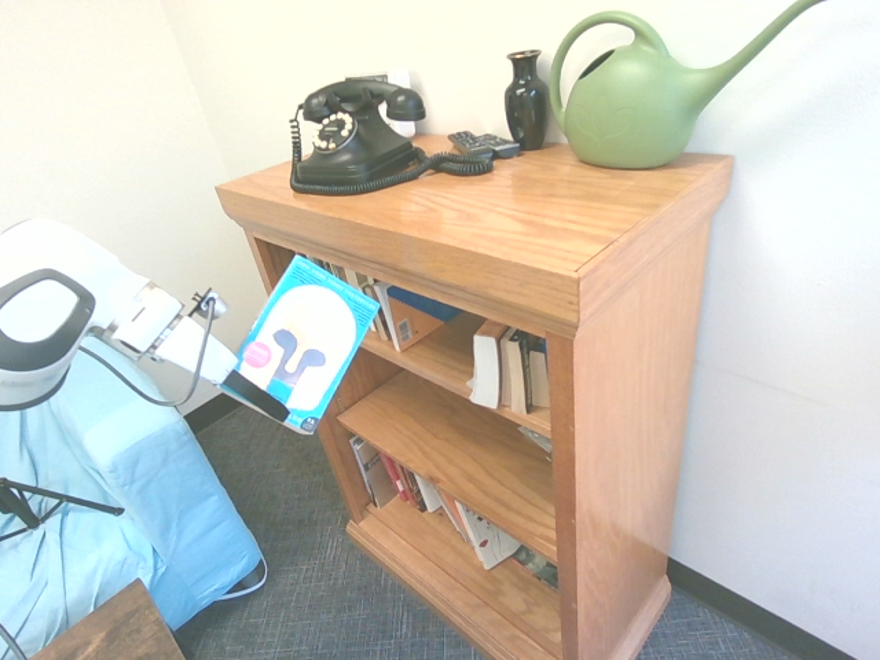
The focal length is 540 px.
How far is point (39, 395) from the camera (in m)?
0.60
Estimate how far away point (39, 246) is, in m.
0.56
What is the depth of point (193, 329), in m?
0.57
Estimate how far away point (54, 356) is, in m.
0.53
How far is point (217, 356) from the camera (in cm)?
58.0
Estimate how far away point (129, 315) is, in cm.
59.0
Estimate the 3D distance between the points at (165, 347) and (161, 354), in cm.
0.8
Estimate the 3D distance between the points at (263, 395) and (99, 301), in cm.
20.7
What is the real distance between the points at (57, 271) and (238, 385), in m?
0.22
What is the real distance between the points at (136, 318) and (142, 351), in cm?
4.9
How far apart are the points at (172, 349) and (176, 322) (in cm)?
3.3
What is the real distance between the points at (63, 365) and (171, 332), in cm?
10.5
